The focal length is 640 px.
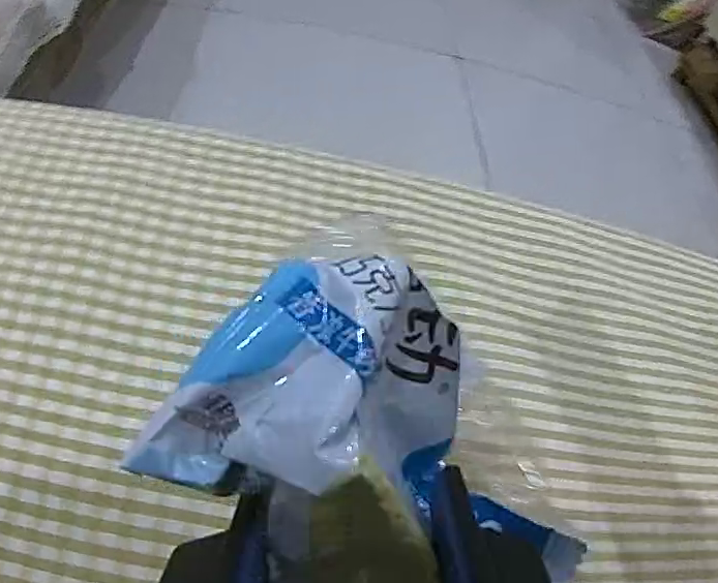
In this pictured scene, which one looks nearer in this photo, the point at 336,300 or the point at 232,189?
the point at 336,300

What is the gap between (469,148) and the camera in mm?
1216

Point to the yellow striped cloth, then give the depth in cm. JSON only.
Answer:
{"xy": [31, 340], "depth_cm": 25.8}

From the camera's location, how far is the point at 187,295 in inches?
11.59

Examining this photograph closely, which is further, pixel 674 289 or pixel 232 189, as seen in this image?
pixel 674 289

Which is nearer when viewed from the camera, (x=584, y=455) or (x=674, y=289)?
(x=584, y=455)

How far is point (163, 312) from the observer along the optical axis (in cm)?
28.6

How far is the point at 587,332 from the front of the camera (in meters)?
0.346

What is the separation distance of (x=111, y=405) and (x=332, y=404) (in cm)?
18.0

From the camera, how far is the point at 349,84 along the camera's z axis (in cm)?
125.2

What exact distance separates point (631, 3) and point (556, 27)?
1.918 feet

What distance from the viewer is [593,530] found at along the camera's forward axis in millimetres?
269

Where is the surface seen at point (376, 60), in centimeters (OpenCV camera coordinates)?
(3.8, -51.1, 134.4)

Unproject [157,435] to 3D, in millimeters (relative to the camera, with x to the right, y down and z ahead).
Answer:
(-33, 24, 100)

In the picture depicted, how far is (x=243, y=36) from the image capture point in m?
1.285

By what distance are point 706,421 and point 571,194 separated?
37.35 inches

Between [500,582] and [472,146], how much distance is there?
1.198 meters

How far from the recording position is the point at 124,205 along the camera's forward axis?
0.320m
